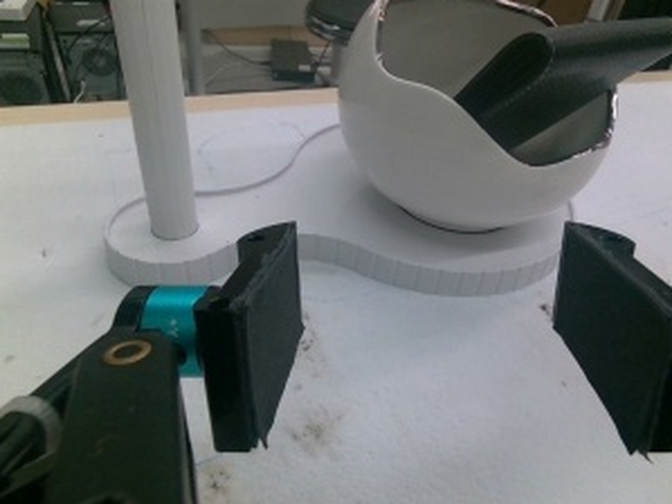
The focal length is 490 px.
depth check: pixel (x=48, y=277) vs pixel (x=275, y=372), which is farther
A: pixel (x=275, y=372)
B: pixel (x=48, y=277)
B
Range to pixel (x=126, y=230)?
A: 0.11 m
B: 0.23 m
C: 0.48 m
B
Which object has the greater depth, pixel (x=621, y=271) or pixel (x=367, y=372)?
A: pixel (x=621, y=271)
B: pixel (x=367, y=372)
B
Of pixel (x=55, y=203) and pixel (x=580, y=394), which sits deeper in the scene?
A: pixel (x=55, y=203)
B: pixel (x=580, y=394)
A
